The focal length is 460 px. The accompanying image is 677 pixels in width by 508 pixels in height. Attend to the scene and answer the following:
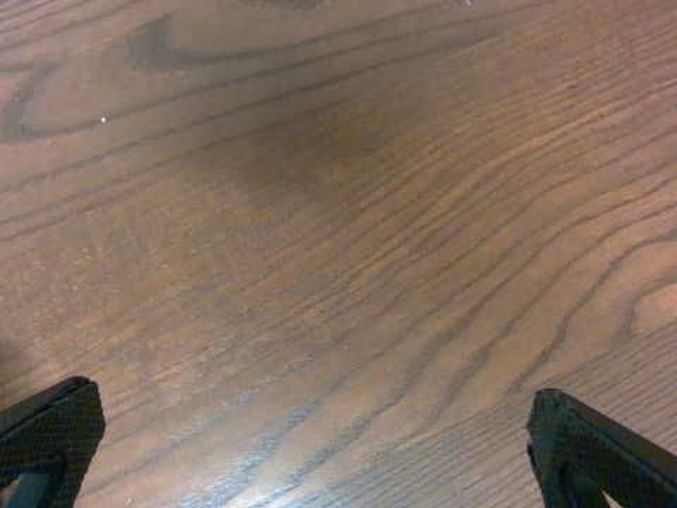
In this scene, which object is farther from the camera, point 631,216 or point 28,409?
point 631,216

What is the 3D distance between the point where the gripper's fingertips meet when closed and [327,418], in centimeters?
16.0

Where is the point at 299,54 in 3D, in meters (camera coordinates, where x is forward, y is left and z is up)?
(0.274, 0.024, 0.121)

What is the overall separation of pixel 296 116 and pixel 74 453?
221 millimetres

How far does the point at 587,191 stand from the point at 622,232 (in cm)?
3.0

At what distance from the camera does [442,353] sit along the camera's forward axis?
25.4cm

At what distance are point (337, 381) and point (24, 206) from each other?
205mm

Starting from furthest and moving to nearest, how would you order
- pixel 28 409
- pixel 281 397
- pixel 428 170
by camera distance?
pixel 428 170, pixel 281 397, pixel 28 409

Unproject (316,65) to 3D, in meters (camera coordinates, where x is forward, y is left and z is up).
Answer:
(0.274, 0.013, 0.113)

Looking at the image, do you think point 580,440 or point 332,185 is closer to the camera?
point 580,440

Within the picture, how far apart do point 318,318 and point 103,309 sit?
0.392 ft

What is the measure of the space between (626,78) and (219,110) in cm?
24.5

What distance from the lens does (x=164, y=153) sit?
26.1 cm

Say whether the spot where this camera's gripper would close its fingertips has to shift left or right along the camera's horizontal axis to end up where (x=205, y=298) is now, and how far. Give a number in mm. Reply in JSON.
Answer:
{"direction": "left", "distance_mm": 68}

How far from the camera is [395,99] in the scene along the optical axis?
0.897 ft

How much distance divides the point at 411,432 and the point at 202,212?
0.548ft

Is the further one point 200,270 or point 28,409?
point 200,270

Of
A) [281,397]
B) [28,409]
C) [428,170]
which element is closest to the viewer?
[28,409]

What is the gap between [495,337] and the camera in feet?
0.84

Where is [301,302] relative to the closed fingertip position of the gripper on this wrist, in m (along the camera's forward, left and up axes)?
(0.159, 0.015, 0.008)

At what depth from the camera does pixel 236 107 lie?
268 millimetres

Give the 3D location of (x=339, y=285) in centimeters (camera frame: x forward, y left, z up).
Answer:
(25.6, 0.0, -1.8)

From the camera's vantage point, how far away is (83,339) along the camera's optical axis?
24.4 centimetres

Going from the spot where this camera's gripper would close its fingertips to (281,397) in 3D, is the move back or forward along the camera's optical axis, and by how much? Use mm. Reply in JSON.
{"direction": "forward", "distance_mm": 151}

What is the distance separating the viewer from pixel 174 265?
25.3 centimetres

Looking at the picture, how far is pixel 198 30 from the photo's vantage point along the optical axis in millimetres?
273

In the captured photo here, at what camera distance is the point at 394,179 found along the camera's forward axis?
0.27 metres
